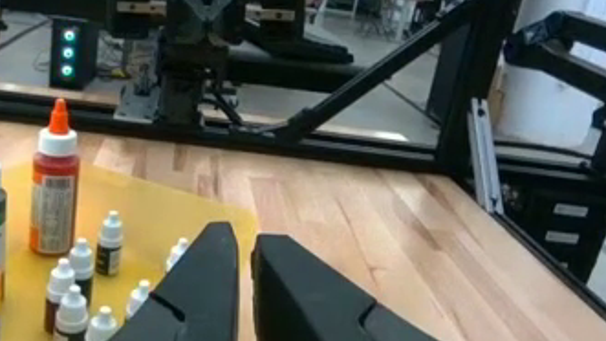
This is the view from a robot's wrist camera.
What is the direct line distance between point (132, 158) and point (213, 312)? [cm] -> 58
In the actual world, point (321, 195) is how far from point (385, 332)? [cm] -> 57
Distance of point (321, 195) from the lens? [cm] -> 64
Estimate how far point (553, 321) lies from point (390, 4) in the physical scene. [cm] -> 372
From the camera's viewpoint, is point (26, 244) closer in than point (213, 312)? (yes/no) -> No
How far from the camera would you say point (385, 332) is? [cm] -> 7
